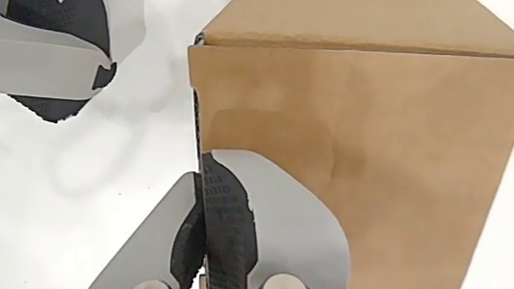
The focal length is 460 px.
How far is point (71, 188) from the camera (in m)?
0.256
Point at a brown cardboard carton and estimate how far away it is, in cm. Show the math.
Pixel: (393, 99)
Endpoints: (189, 65), (499, 181)
Size in pixels = sqrt((499 - 189)**2 + (181 - 65)**2) = 331 px
Actual size ~ 8.7 cm
Depth = focal length * actual size / size in pixels = 460 * 8.7 / 331 = 12.1 cm
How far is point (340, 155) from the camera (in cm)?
12.0
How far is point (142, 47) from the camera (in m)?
0.206
